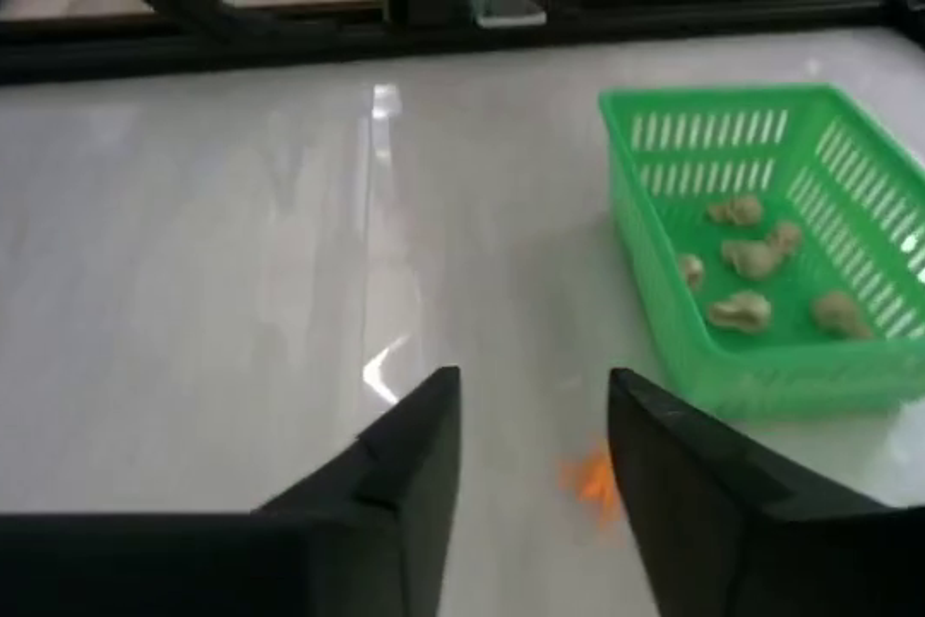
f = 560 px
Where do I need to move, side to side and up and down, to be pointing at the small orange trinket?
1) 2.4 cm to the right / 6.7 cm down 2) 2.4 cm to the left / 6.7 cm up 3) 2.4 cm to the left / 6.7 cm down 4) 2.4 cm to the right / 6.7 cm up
1
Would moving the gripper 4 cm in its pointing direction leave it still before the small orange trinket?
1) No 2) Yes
2
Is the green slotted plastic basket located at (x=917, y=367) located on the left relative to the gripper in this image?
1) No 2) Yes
1
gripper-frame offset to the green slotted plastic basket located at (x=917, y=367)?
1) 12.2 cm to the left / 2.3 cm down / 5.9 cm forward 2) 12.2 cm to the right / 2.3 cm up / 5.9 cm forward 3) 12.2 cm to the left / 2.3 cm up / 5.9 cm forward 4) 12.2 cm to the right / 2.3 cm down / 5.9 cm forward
4
